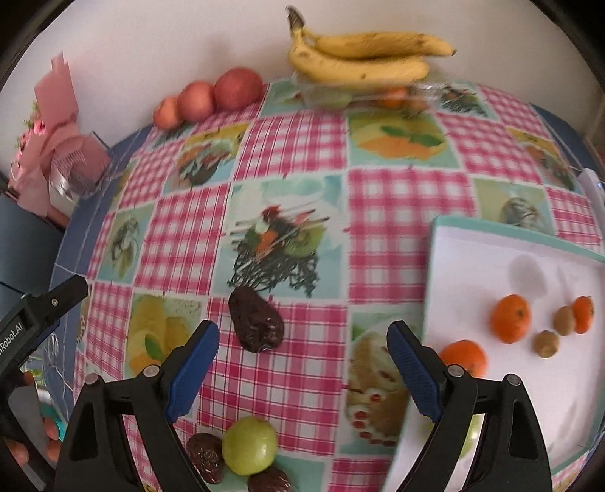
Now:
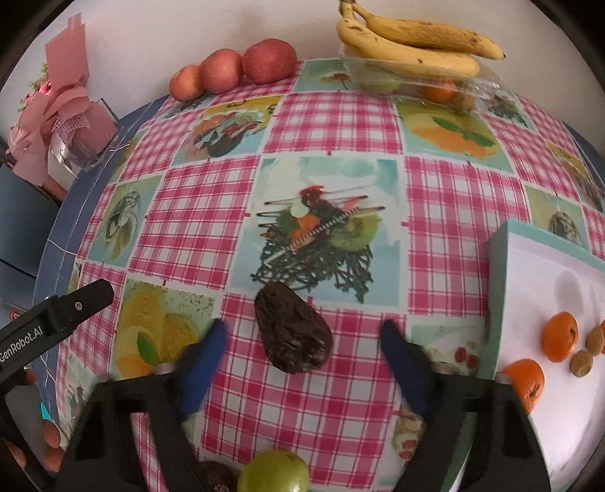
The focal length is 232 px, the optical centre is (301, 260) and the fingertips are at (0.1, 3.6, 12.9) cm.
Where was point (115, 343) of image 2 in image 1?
[127, 347]
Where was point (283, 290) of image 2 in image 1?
[247, 290]
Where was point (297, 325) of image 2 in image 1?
[254, 315]
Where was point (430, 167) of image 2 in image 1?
[372, 176]
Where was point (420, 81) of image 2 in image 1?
[367, 94]
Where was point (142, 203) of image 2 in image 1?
[140, 229]
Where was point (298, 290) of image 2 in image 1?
[261, 291]
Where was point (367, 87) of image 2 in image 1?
[322, 106]
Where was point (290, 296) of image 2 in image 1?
[251, 295]
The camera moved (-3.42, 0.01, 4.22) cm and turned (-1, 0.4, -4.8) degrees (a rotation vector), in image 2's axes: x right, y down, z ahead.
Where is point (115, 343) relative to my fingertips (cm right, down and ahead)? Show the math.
In image 1: (127, 347)
Lens distortion: too large to triangulate
Depth ≈ 16.3 cm
Right of the camera ≈ -18.4 cm
Down from the camera ≈ 8.3 cm
From the fingertips = (right, down, depth) - fingertips = (-18.4, 8.3, 16.3) - (0.1, 3.6, 12.9) = (-18.5, 4.7, 3.4) cm
Between the fingers? no
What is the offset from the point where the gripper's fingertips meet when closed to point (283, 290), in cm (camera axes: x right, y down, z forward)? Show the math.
In image 1: (247, 290)
Lens distortion: small
Corrected for the turn = (247, 290) rotated by (1, -0.4, 4.8) degrees = (243, 281)
Parallax in x = 243 - 283 = -40 px
Pixels from centre = 243 - 301 = -58 px
Depth = (focal length · move right - pixels from centre · move ahead) / parallax = (232 · (-3.42) - (-58) · 4.22) / (-40) = (-793.44 - (-244.76)) / (-40) = -548.68 / (-40) = 13.7 cm
Right of the camera = (x - centre x) · depth / focal length = (283 - 301) · 13.7 / 232 = -1.1 cm
Down from the camera = (y - centre y) · depth / focal length = (290 - 260) · 13.7 / 232 = 1.8 cm
From the fingertips = (right, down, depth) - fingertips = (-1.1, 1.8, 13.7) - (0.1, 3.6, 12.9) = (-1.2, -1.8, 0.8) cm
Between the fingers? maybe
